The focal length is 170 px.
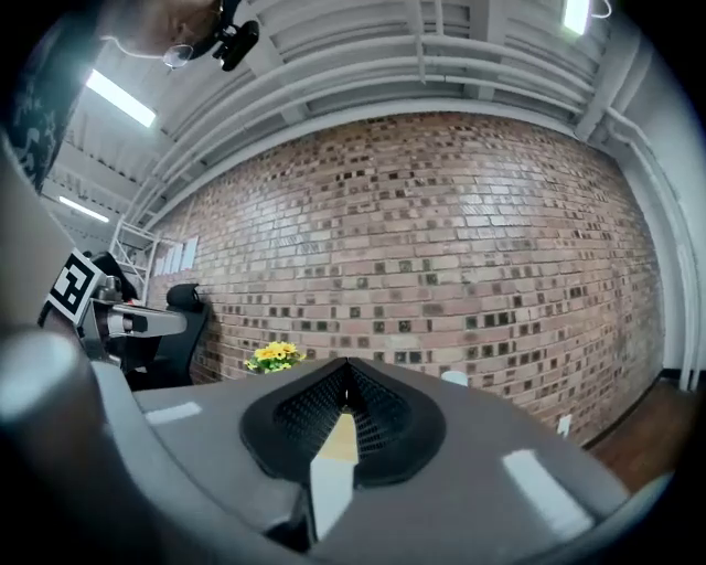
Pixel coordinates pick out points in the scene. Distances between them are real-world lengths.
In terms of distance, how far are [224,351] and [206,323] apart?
0.188 m

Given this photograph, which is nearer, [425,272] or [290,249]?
[425,272]

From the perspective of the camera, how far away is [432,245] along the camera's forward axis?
2.049 ft

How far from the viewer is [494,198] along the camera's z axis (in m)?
0.593

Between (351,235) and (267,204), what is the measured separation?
0.599 meters

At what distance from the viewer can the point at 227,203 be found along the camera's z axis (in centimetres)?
104.4

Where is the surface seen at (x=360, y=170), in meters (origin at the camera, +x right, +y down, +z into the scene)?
(0.045, -0.558, 0.796)

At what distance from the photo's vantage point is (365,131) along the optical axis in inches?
34.19

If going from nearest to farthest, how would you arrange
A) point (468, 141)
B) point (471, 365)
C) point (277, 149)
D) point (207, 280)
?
1. point (471, 365)
2. point (468, 141)
3. point (207, 280)
4. point (277, 149)

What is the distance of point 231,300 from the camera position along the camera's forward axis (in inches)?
32.21

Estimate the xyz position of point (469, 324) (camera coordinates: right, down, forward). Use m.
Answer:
(0.432, 0.178, 0.528)

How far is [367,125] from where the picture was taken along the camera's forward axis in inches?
34.79

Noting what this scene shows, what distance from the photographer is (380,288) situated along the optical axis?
0.641 metres

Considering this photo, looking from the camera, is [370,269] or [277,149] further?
[277,149]

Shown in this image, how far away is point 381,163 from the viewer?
2.547 ft

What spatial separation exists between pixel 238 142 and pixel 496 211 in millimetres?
2183

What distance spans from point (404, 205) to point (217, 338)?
48.07 inches

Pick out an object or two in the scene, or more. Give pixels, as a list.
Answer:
- cup (452, 380)
